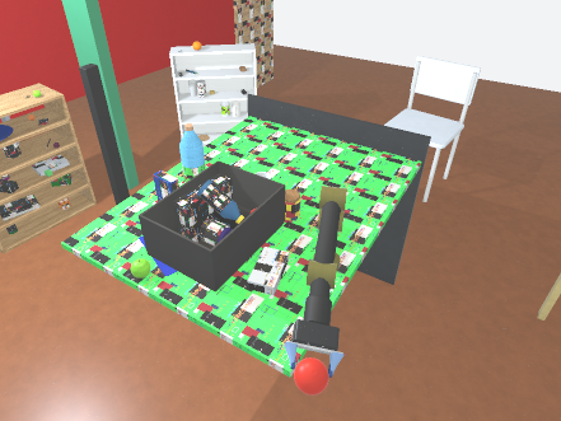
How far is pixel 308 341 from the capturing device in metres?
0.971

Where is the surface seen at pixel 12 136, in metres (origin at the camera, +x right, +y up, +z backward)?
(-1.565, 0.429, -2.352)

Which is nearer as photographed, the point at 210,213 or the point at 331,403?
the point at 210,213

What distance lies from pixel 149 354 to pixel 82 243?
81.1 cm

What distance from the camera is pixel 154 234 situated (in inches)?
51.66

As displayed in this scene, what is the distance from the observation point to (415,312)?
225.4 cm

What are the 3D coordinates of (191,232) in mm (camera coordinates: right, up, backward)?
(-303, -73, -1411)

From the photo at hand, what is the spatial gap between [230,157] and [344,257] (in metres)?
0.786

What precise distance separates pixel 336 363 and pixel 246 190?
0.772 meters

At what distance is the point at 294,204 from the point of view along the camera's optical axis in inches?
59.71

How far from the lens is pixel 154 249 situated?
4.479 ft

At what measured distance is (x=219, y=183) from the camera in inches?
57.18

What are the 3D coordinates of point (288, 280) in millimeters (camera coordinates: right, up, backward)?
(22, -220, -1332)

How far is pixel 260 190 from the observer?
152.4 centimetres

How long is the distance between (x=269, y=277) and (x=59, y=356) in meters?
1.344

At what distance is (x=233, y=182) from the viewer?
5.191ft

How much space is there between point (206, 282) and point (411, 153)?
1134mm

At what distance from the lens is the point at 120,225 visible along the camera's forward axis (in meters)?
1.528

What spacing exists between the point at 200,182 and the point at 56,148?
1573 millimetres
